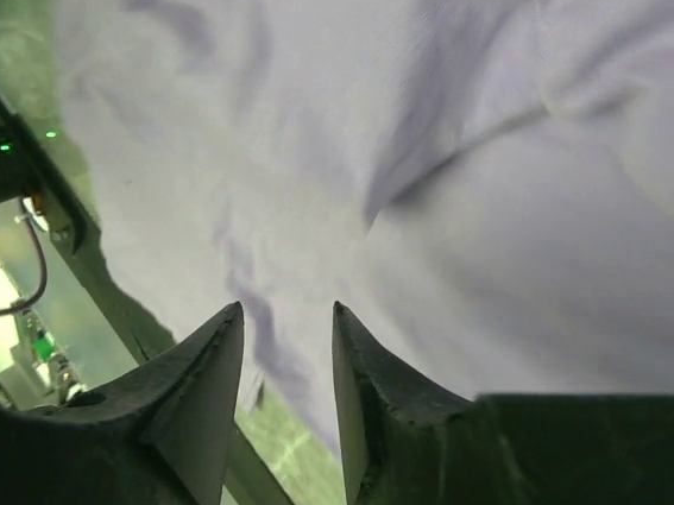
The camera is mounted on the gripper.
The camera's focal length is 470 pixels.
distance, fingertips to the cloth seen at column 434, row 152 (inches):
2.7
